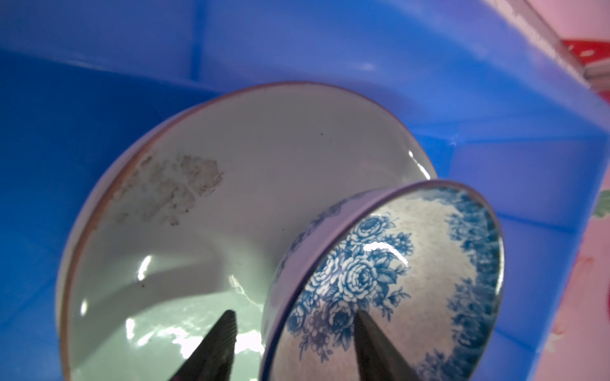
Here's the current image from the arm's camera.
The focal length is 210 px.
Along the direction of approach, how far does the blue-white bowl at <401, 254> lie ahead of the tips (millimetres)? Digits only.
34
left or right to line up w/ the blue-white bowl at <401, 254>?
right
